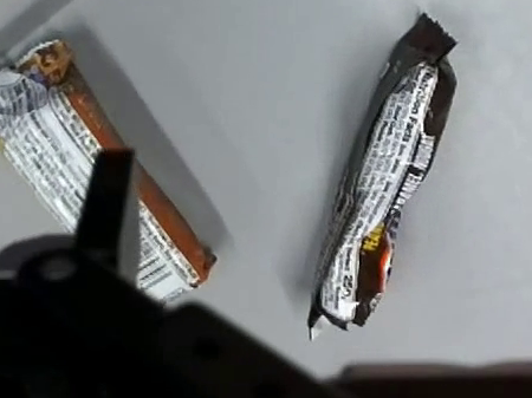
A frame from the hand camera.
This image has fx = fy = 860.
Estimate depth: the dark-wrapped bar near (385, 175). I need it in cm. 34.4
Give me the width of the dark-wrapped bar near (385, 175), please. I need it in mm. 28
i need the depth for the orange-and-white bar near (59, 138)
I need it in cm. 34.1
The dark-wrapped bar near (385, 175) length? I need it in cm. 13.0
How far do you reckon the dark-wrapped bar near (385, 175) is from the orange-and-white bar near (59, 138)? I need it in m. 0.130
